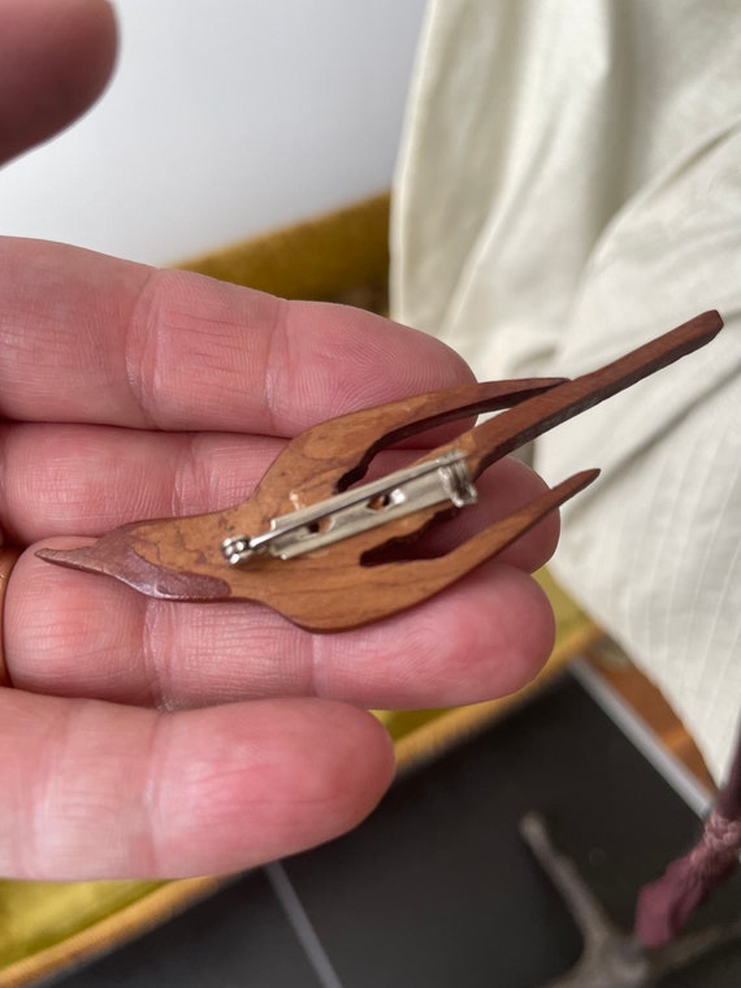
The maximum extent of the metal pin clasp is roughly 31 mm.
A grasp on the metal pin clasp requires a jaw opening of about 5 mm.
The metal pin clasp lies at roughly 162 mm from the camera.
